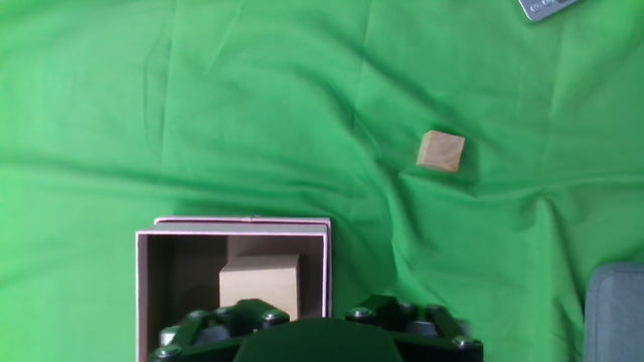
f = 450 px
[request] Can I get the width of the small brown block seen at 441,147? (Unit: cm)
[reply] 3.5 cm
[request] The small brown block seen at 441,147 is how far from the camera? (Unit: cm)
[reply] 39.9 cm
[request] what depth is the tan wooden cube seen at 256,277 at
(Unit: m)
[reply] 0.359 m
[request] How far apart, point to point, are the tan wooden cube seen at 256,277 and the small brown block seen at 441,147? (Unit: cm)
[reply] 19.3 cm
